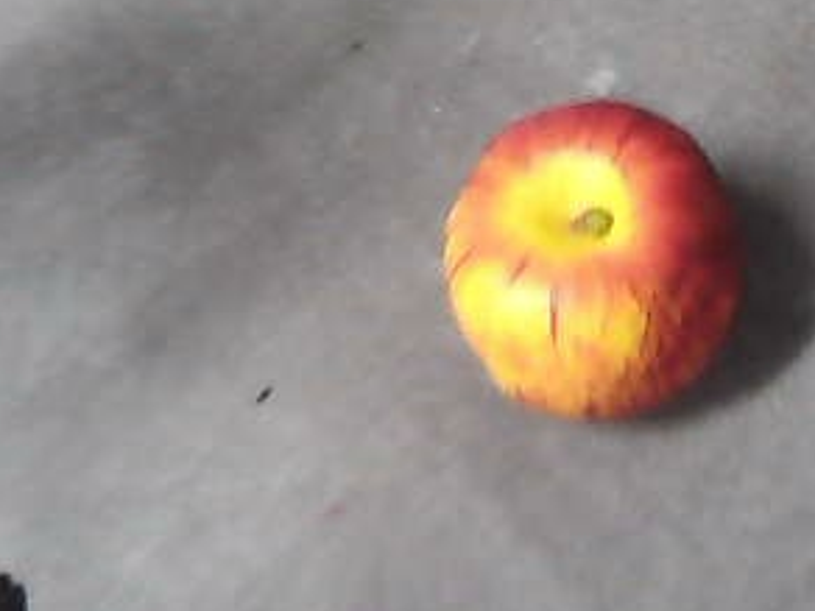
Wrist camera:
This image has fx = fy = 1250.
Which half of a non-mirrored copy of this photo contains the apple, left or right?
Right.

Which half, bottom or top, does the apple occupy after the frame is given a three-quarter turn anticlockwise?
Bottom.

